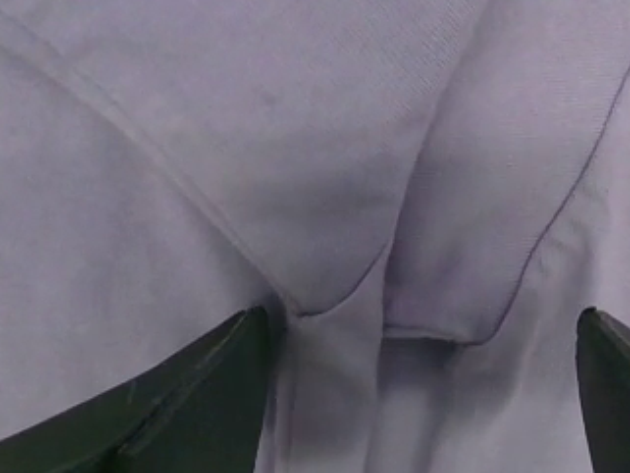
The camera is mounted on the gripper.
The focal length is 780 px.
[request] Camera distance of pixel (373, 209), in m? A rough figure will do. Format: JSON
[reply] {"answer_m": 0.16}
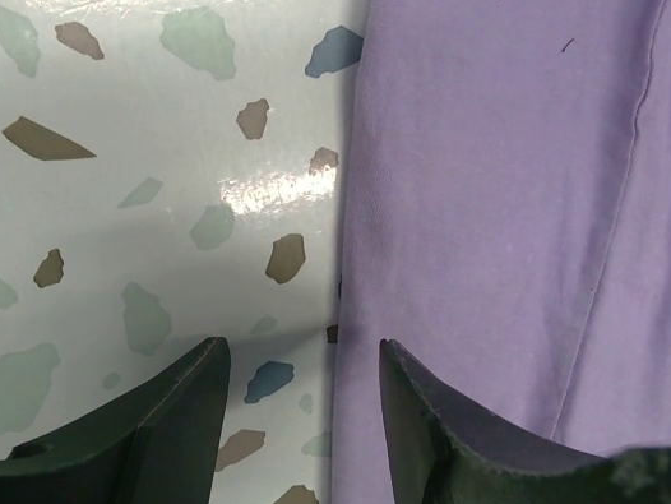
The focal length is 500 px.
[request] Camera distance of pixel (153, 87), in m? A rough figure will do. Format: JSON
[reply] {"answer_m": 0.12}
